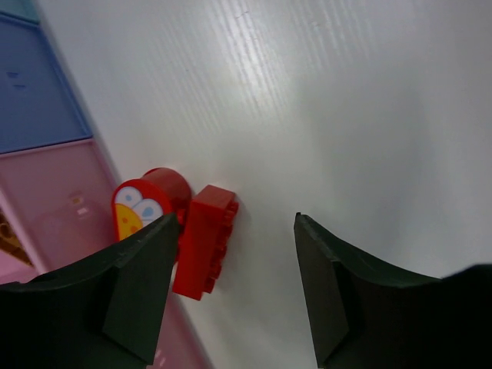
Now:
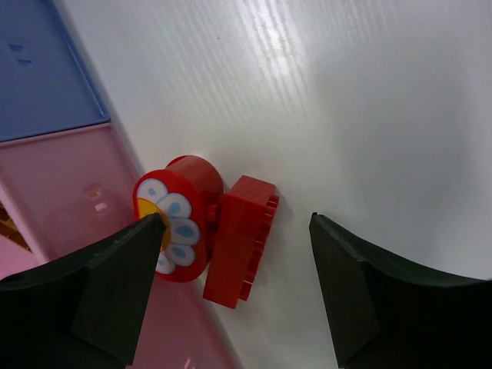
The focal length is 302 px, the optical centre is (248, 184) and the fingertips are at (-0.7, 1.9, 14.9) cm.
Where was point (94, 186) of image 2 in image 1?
[77, 193]
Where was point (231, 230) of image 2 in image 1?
[197, 231]
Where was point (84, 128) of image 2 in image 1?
[70, 143]
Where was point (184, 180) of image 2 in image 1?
[157, 188]
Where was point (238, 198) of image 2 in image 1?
[203, 204]
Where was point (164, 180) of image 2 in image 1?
[139, 188]
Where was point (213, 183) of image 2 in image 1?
[182, 191]
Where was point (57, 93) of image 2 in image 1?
[46, 112]
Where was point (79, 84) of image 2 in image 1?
[65, 104]
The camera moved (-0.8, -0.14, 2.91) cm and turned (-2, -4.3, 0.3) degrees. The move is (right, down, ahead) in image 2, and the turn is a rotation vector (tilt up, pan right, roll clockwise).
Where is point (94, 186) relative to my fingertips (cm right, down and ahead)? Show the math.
Match in image 1: (77, 193)
Lens distortion: small
Corrected for the turn = (77, 193) rotated by (2, 4.3, -0.3) degrees = (106, 183)
Parallax in x = 106 - 94 = 12 px
Pixels from centre = 106 - 248 = -142 px
Depth = (focal length * move right - pixels from centre * move ahead) / parallax = (302 * (-0.8) - (-142) * 2.91) / 12 = (-241.6 - (-413.22)) / 12 = 171.62 / 12 = 14.3 cm
Right of the camera = (x - centre x) * depth / focal length = (94 - 248) * 14.3 / 302 = -7.3 cm
Down from the camera = (y - centre y) * depth / focal length = (186 - 184) * 14.3 / 302 = 0.1 cm
From the fingertips = (right, down, depth) - fingertips = (-7.3, 0.1, 14.3) - (-0.7, 1.9, 14.9) = (-6.6, -1.8, -0.6) cm
Between the fingers? no
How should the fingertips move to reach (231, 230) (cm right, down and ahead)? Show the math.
Match in image 1: (197, 231)
Lens distortion: small
Corrected for the turn = (197, 231) rotated by (2, 4.3, -0.3) degrees = (220, 220)
Parallax in x = 220 - 231 = -11 px
Pixels from centre = 220 - 248 = -28 px
Depth = (focal length * move right - pixels from centre * move ahead) / parallax = (302 * (-0.8) - (-28) * 2.91) / (-11) = (-241.6 - (-81.48)) / (-11) = -160.12 / (-11) = 14.6 cm
Right of the camera = (x - centre x) * depth / focal length = (231 - 248) * 14.6 / 302 = -0.8 cm
Down from the camera = (y - centre y) * depth / focal length = (230 - 184) * 14.6 / 302 = 2.2 cm
From the fingertips = (right, down, depth) - fingertips = (-0.8, 2.2, 14.6) - (-0.7, 1.9, 14.9) = (-0.1, 0.3, -0.3) cm
Between the fingers? yes
